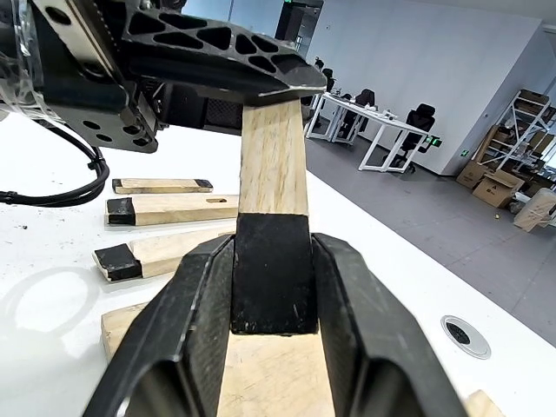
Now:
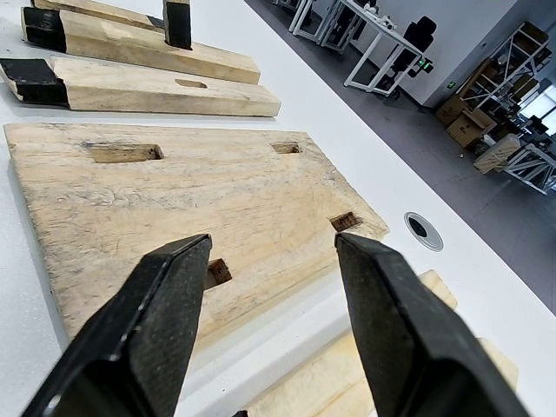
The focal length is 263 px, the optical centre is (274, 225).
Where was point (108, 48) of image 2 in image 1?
[165, 216]
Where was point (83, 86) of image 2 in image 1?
[154, 261]
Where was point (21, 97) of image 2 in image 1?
[109, 279]
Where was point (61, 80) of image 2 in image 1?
[138, 261]
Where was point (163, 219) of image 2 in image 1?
hidden
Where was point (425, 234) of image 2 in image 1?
[467, 341]
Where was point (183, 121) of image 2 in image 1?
hidden
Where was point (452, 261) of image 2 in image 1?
[504, 369]
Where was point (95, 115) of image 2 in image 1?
[160, 277]
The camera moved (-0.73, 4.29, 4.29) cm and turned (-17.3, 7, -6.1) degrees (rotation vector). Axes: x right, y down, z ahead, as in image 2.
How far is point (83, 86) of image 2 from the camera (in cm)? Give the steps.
Same point in image 1: (154, 261)
Lens distortion: small
Without the rotation = (154, 261) rotated by (17.3, -7, 6.1) degrees = (112, 165)
Disparity in y = 165 - 86 = 79 px
Pixels from centre = 165 - 225 = -60 px
Depth = (focal length · move down - pixels from centre · move ahead) / disparity = (263 · 4.29 - (-60) · 4.29) / 79 = (1128.27 - (-257.4)) / 79 = 1385.67 / 79 = 17.5 cm
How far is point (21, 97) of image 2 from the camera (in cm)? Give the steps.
Same point in image 1: (109, 279)
Lens distortion: small
Without the rotation = (109, 279) rotated by (17.3, -7, 6.1) degrees = (61, 179)
Disparity in y = 179 - 97 = 82 px
Pixels from centre = 179 - 225 = -46 px
Depth = (focal length · move down - pixels from centre · move ahead) / disparity = (263 · 4.29 - (-46) · 4.29) / 82 = (1128.27 - (-197.34)) / 82 = 1325.61 / 82 = 16.2 cm
